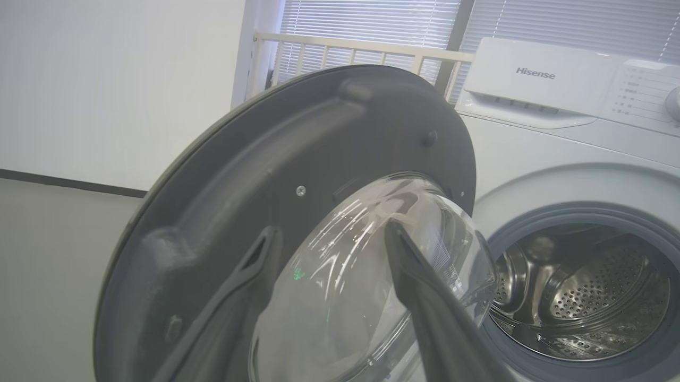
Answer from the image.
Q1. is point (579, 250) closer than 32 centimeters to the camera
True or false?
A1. false

